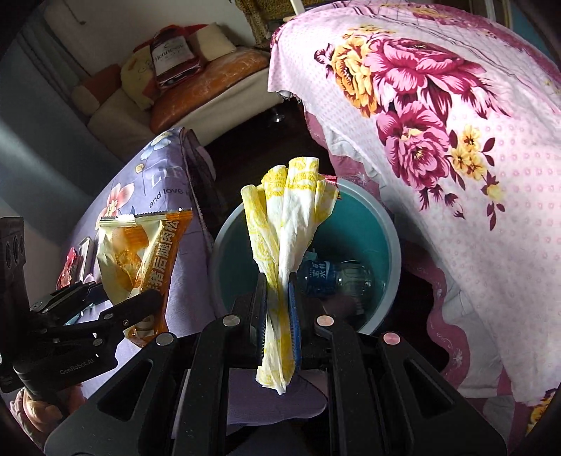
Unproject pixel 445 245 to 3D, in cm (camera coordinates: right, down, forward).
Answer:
(21.0, 2.5, 20.9)

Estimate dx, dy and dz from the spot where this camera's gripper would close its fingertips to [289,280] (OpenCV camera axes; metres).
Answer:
(0.005, -0.008, -0.022)

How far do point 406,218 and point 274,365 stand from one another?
308mm

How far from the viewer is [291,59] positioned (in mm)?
367

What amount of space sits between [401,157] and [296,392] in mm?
313

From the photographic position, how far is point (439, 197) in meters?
0.20

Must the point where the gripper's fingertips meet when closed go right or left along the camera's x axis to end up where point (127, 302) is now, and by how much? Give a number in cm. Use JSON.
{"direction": "left", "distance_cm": 10.7}

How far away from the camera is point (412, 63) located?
0.15 m

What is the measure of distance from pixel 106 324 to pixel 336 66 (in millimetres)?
407

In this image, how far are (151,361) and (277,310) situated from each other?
7.2 centimetres

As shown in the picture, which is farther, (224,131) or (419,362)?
(224,131)

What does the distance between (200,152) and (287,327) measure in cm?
57.9

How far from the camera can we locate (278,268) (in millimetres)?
114

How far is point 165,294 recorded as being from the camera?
0.15 metres

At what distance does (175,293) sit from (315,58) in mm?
424

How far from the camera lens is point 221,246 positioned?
11.18 inches

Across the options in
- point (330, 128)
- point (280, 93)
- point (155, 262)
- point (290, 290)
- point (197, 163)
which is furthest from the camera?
point (280, 93)

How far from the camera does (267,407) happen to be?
0.16 m

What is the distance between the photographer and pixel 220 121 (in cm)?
92.6

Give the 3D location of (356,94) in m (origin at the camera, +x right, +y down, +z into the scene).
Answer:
(0.117, -0.192, 0.260)

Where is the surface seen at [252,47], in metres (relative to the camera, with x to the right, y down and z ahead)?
(-0.170, -1.206, 1.082)

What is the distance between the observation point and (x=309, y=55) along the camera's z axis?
308mm

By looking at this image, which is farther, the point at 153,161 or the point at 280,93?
the point at 280,93

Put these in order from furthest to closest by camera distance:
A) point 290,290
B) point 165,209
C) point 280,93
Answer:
point 280,93 → point 165,209 → point 290,290

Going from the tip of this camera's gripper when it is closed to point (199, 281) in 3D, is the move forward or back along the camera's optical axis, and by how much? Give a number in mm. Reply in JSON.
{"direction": "forward", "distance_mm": 99}

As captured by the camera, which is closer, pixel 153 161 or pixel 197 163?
pixel 153 161

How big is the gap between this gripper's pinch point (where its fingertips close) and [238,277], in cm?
18.3
